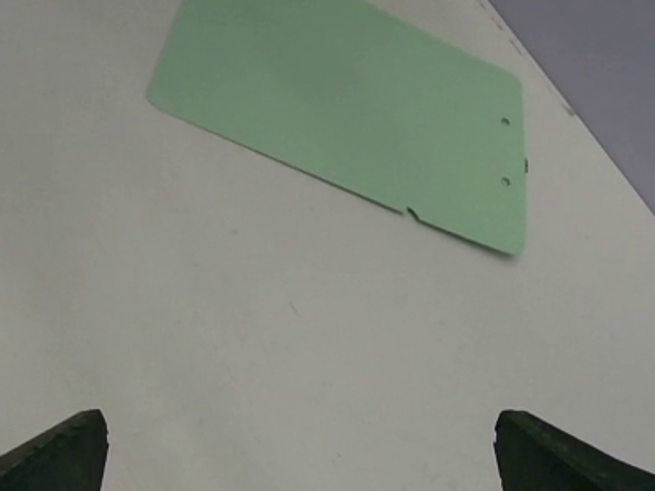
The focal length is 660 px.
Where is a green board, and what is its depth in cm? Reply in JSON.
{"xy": [279, 62], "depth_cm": 50.6}
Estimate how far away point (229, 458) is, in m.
0.36
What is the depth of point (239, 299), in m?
0.40
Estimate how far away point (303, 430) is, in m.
0.39
